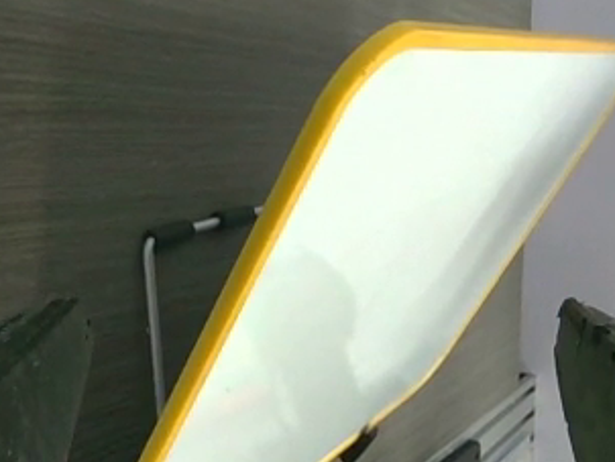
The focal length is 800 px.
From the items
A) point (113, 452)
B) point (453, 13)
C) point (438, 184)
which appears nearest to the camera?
point (438, 184)

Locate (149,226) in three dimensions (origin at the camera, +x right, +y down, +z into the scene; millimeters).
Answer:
(-73, -2, 372)

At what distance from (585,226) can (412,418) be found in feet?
1.166

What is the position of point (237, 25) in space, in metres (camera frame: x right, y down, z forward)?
(-0.037, -0.108, 0.418)

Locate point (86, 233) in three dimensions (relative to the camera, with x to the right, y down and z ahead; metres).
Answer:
(-0.093, 0.001, 0.340)

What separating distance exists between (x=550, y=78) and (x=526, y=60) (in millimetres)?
48

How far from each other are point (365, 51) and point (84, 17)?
182 millimetres

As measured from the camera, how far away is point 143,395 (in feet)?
1.232

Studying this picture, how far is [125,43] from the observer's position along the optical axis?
0.351m

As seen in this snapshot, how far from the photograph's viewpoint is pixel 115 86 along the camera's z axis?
0.348 m

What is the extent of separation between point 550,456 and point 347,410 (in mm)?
602

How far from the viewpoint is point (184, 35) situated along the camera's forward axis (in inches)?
15.07

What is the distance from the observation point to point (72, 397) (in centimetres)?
13.9

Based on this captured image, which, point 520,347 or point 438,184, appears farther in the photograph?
point 520,347

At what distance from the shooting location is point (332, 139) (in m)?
0.198

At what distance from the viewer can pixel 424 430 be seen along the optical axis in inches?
26.16

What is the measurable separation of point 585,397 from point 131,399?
274 mm

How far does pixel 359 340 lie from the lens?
354 mm

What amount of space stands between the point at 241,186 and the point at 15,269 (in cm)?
14.7

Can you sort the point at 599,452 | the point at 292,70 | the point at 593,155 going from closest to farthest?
the point at 599,452 → the point at 292,70 → the point at 593,155

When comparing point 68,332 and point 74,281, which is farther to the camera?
point 74,281

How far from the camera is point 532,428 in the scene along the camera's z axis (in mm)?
929

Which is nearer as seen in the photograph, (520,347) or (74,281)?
(74,281)
